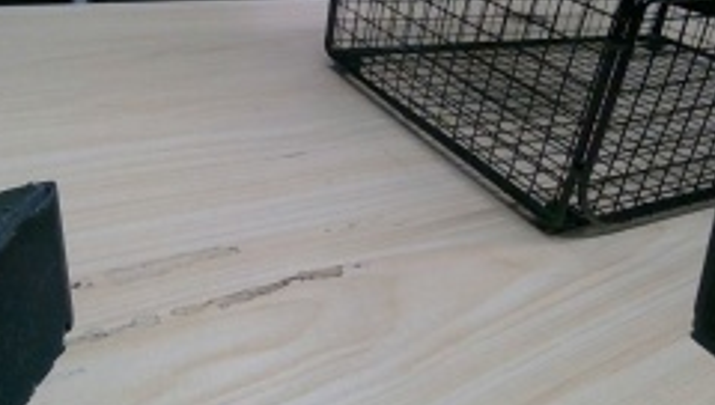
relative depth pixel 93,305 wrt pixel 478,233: -7 centimetres
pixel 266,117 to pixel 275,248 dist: 12 centimetres
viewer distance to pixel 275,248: 24 centimetres
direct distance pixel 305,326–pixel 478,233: 9 centimetres
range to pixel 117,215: 24 centimetres
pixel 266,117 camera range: 34 centimetres
